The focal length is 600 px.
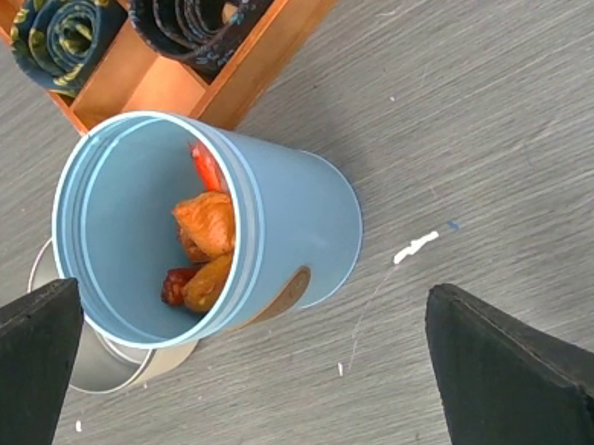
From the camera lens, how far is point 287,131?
401mm

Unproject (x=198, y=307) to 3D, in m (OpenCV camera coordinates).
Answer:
(-0.051, 0.044, 0.307)

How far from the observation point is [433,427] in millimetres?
361

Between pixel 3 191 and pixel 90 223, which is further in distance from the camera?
pixel 3 191

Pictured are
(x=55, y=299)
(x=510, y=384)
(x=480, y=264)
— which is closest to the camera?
(x=510, y=384)

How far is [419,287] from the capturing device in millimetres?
365

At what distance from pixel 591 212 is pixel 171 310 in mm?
231

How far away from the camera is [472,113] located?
35.3cm

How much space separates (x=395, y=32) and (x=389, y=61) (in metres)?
0.018

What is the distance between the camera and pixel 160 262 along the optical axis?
33.6cm

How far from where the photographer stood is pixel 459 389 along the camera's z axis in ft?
0.415

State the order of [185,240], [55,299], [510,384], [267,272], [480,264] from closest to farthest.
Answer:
1. [510,384]
2. [55,299]
3. [267,272]
4. [185,240]
5. [480,264]

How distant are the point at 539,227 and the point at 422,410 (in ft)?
0.417

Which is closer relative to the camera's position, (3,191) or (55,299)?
(55,299)

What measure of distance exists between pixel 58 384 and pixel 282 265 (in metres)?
0.154

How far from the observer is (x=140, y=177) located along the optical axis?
0.311 meters

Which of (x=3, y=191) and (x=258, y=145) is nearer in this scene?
(x=258, y=145)

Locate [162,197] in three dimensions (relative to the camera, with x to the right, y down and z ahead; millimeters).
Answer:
(-76, -14, 332)

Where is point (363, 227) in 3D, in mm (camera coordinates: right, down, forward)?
(41, 3, 379)

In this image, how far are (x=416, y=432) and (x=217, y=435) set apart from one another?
0.143m

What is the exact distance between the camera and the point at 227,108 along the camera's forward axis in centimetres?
39.1

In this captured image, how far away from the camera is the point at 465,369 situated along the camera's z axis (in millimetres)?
122

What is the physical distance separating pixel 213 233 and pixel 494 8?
206 mm
